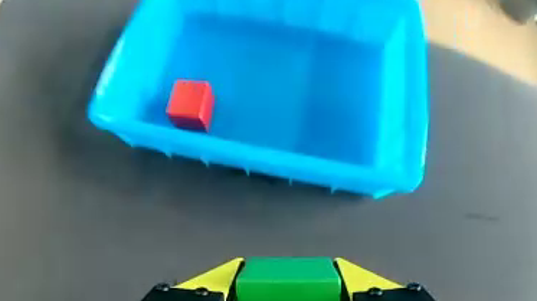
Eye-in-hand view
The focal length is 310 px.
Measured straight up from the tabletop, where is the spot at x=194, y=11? 0.7 in
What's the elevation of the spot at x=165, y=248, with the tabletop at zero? 0.0 in
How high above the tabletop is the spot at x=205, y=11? 0.7 in
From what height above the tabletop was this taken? 9.5 in
